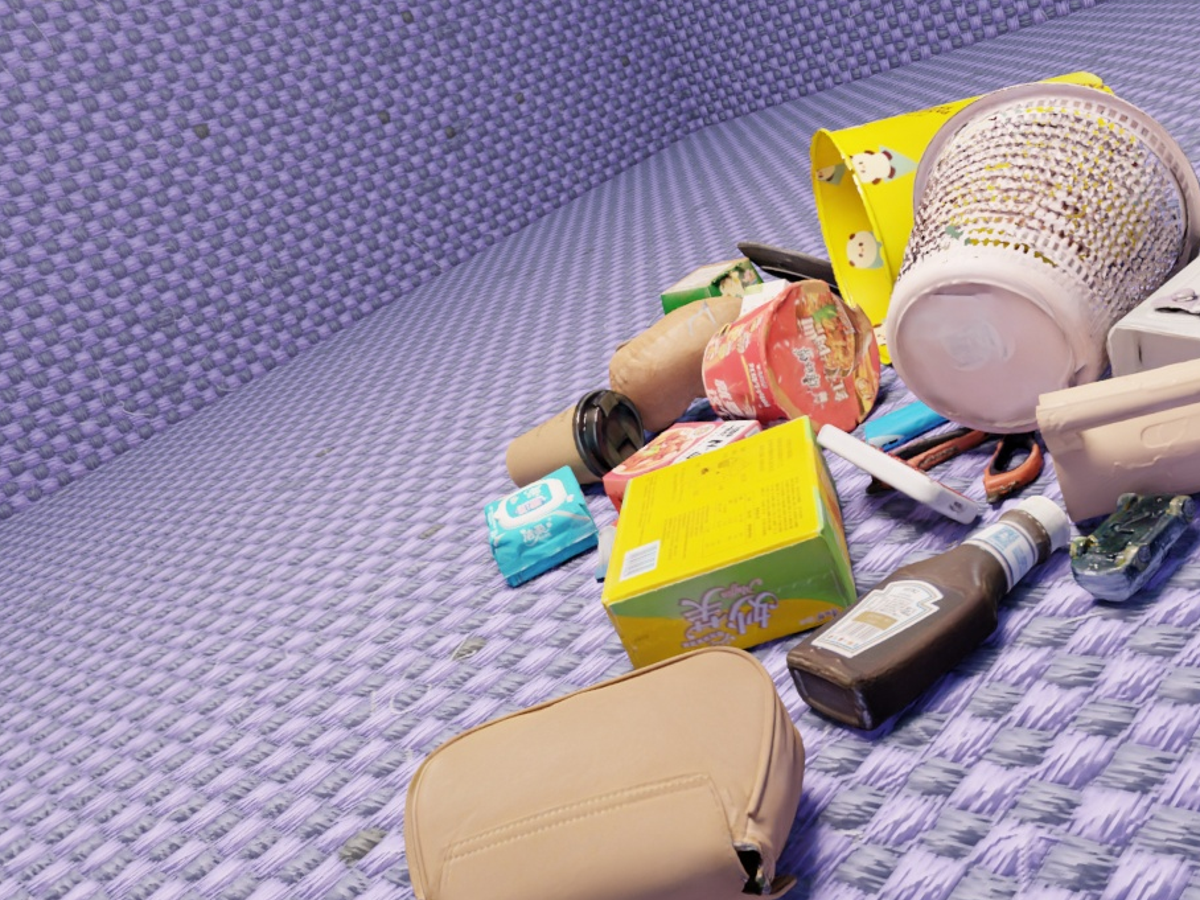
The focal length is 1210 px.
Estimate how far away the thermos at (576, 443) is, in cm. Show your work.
Edges: (516, 485), (636, 408)
Physical size parallel to the image plane ≈ 14.1 cm
Size in the image = sqrt((636 - 516)^2 + (485 - 408)^2) = 143 px
Depth = focal length * physical size / size in the image = 1210 * 14.1 / 143 = 119.3 cm
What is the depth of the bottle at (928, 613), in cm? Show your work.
Edges: (809, 707), (1066, 515)
Physical size parallel to the image plane ≈ 18.9 cm
Size in the image = sqrt((1066 - 809)^2 + (707 - 515)^2) = 321 px
Depth = focal length * physical size / size in the image = 1210 * 18.9 / 321 = 71.2 cm
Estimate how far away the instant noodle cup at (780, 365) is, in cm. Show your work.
Edges: (702, 358), (879, 358)
Physical size parallel to the image plane ≈ 15.9 cm
Size in the image = 879 - 702 = 177 px
Depth = focal length * physical size / size in the image = 1210 * 15.9 / 177 = 108.7 cm
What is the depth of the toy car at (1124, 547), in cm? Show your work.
Edges: (1082, 588), (1188, 496)
Physical size parallel to the image plane ≈ 8.1 cm
Size in the image = sqrt((1188 - 1082)^2 + (588 - 496)^2) = 140 px
Depth = focal length * physical size / size in the image = 1210 * 8.1 / 140 = 70.0 cm
